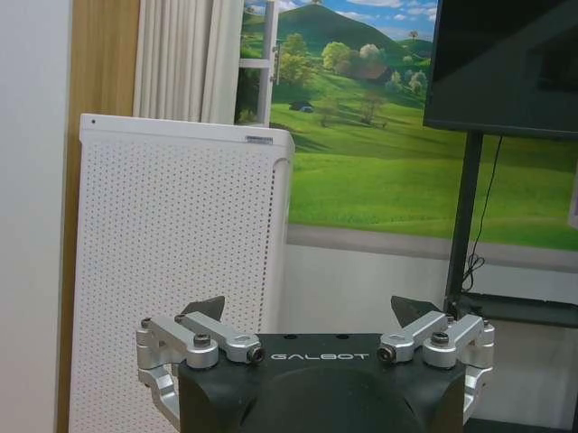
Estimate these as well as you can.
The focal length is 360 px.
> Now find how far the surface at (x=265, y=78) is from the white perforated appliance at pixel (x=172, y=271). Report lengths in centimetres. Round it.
85 centimetres
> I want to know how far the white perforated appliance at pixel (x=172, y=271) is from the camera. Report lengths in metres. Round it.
0.94 metres
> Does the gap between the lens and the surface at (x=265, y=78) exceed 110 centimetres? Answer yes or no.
yes
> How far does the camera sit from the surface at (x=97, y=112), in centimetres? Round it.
109 centimetres
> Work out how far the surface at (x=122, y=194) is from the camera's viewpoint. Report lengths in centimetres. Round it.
93 centimetres
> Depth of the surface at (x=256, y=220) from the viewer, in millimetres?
908 millimetres
